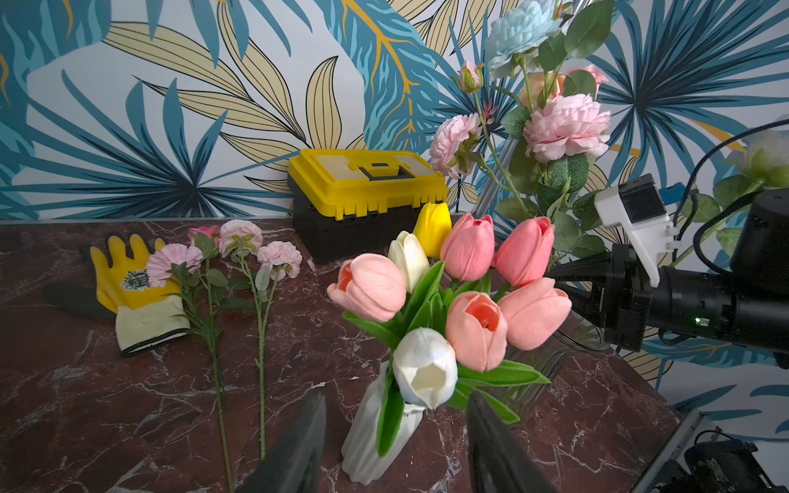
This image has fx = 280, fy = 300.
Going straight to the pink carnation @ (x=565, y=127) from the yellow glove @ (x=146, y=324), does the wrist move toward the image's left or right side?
right
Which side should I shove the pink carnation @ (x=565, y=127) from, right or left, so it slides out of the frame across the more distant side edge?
right
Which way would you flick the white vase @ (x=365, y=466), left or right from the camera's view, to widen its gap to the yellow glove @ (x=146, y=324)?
right
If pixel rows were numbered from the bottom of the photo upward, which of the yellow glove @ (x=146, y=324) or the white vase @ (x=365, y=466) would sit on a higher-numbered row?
the yellow glove
